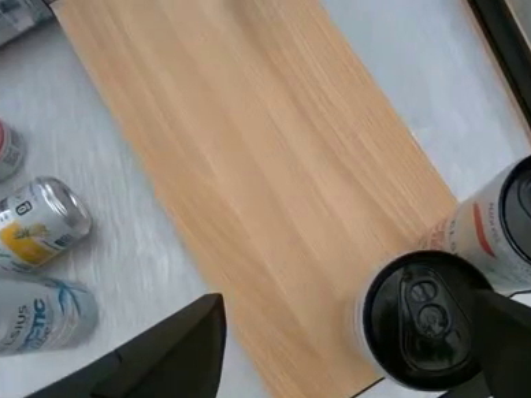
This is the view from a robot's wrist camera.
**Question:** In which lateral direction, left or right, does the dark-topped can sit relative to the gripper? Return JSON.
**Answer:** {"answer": "right"}

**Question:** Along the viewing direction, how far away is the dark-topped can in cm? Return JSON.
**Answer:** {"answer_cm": 17.2}

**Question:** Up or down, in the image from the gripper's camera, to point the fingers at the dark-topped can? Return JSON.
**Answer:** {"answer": "down"}

